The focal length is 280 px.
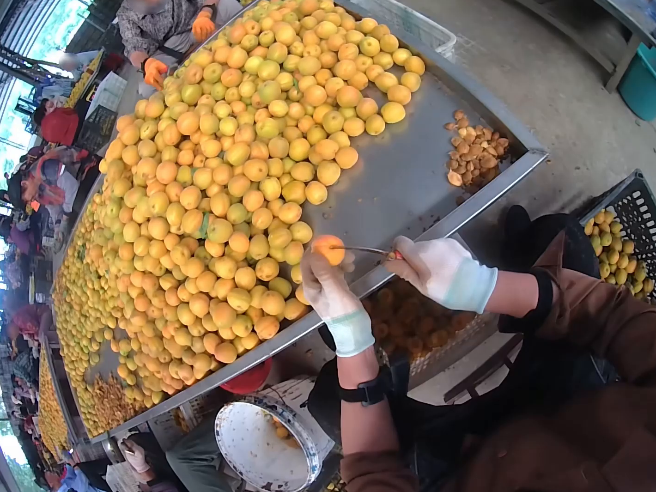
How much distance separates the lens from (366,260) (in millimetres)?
479

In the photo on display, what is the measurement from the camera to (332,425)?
0.367 m

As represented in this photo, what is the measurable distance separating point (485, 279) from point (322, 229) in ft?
1.026

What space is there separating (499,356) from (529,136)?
619mm

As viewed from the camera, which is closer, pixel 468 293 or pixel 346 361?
pixel 468 293

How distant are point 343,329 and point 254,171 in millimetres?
323

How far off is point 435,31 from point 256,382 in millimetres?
1272

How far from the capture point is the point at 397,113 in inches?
18.82

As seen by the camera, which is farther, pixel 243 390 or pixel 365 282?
pixel 243 390

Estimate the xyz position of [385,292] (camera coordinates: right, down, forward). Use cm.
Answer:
(15.5, 12.5, 74.7)

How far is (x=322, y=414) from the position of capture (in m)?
0.392

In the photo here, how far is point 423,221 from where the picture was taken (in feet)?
1.504

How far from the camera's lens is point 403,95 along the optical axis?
0.471 m

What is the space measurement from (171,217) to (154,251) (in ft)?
0.286

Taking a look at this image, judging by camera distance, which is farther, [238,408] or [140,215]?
[238,408]

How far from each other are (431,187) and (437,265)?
20.6 cm

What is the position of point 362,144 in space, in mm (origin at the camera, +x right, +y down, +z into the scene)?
(67, -200, 531)

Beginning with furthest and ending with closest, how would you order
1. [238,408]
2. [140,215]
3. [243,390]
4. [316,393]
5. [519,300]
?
[243,390], [238,408], [140,215], [316,393], [519,300]

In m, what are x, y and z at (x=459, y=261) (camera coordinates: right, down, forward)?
(0.156, 0.019, 0.312)

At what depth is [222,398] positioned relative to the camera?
938mm

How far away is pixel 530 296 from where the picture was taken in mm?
270

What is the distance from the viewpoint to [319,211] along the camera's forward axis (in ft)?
1.767

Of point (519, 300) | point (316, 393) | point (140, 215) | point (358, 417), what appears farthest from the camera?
point (140, 215)
